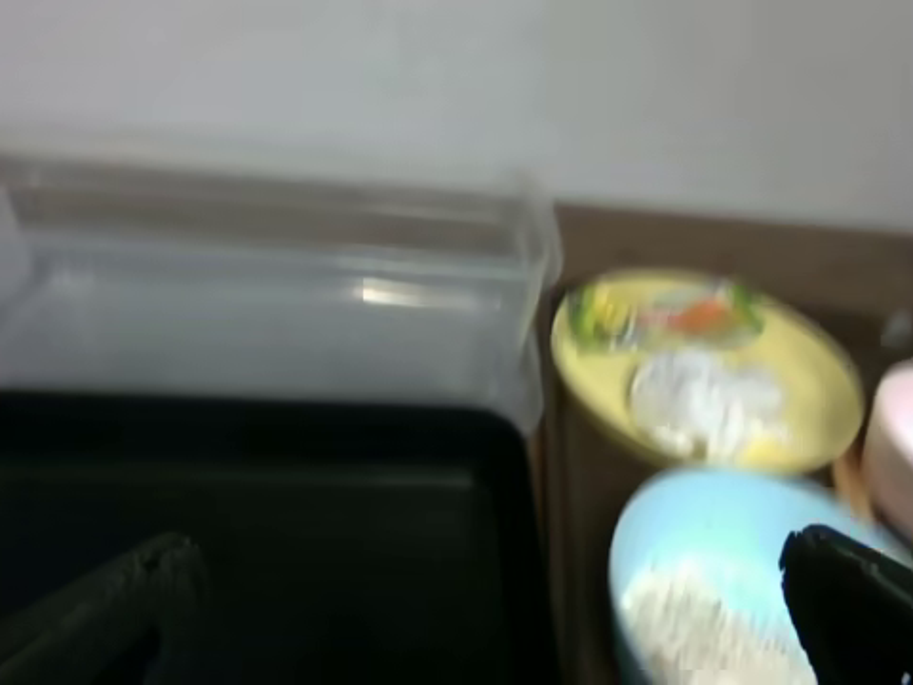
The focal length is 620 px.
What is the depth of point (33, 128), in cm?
55.4
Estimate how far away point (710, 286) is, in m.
0.444
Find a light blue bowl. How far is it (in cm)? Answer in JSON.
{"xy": [719, 516], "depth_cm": 28.3}
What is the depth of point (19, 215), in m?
0.431
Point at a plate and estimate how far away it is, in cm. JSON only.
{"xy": [792, 349], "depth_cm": 41.1}
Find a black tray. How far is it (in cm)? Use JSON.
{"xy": [352, 507], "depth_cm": 28.8}
